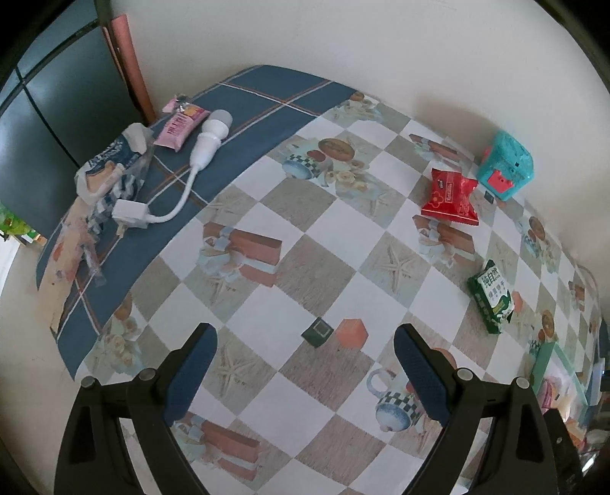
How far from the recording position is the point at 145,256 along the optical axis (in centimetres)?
22.8

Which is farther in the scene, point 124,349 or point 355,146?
point 355,146

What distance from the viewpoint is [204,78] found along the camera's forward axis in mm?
555

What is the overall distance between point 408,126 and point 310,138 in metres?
0.18

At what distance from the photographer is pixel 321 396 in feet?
0.60

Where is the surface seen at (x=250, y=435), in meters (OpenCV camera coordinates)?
(-0.049, 0.158, 0.167)

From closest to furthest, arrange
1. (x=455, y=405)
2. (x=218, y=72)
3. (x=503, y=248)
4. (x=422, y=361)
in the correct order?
(x=455, y=405), (x=422, y=361), (x=503, y=248), (x=218, y=72)

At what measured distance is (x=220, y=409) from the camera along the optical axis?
0.575 ft

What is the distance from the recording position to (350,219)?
25.0 cm

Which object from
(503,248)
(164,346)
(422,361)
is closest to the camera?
(422,361)

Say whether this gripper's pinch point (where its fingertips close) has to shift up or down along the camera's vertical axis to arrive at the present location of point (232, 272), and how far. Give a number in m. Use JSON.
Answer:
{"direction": "up", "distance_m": 0.024}

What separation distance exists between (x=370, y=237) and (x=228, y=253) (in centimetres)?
14.9

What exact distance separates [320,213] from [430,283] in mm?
143

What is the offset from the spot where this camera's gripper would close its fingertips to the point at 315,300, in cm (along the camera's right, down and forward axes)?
(1.1, 0.1, 8.6)

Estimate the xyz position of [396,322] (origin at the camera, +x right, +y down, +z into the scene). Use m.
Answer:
(0.089, 0.059, 0.210)

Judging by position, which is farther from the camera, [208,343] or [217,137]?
[217,137]

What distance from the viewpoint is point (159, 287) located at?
21.6cm

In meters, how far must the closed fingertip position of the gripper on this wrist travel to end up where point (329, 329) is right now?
0.08

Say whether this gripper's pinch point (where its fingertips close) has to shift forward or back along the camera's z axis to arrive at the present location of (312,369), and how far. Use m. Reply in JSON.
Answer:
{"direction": "forward", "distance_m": 0.063}

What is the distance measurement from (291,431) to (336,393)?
55mm

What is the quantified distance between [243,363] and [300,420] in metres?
0.07

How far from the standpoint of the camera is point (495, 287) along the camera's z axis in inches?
7.77

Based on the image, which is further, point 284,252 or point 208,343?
point 284,252

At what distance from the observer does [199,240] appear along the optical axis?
23.7cm

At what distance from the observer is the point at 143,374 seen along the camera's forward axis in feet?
0.21

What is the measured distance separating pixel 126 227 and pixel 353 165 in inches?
12.18

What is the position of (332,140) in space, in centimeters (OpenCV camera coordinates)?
(4.0, -17.2, 29.9)
